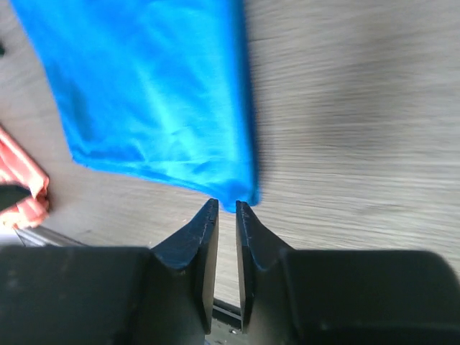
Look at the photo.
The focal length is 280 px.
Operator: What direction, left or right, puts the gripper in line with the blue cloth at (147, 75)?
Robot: Left
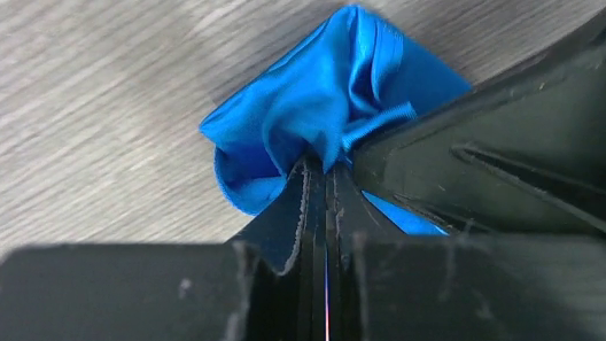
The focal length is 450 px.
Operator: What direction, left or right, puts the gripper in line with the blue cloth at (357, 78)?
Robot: Right
